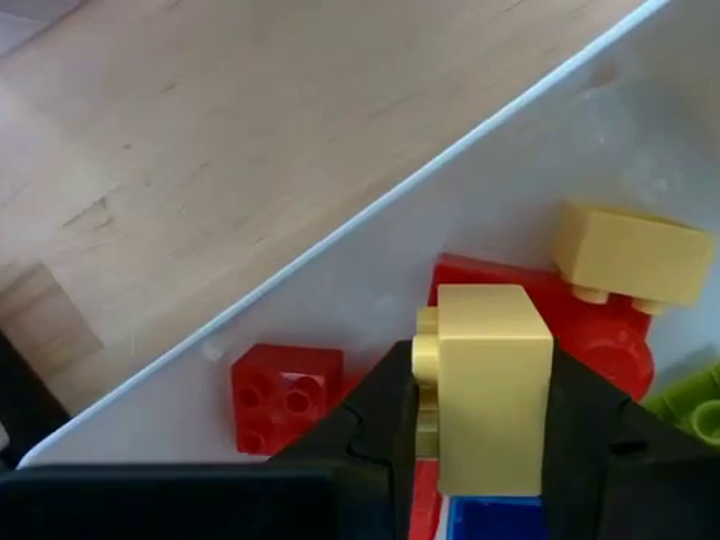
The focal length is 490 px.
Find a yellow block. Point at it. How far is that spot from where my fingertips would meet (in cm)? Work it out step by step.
Where the fingertips would meet: at (464, 359), depth ≈ 11.0 cm
Yellow block: at (492, 360), depth ≈ 8.5 cm
Forward = object depth - fingertip depth = 8.5 - 11.0 = -2.5 cm
Right of the fingertips ≈ 0.3 cm
Down from the fingertips ≈ -0.4 cm
Straight-line distance = sqrt(forward^2 + right^2 + down^2) = sqrt((-2.5)^2 + 0.3^2 + (-0.4)^2) = 2.5 cm
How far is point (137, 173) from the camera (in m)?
0.17
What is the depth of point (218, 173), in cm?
16.3
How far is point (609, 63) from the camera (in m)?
0.14
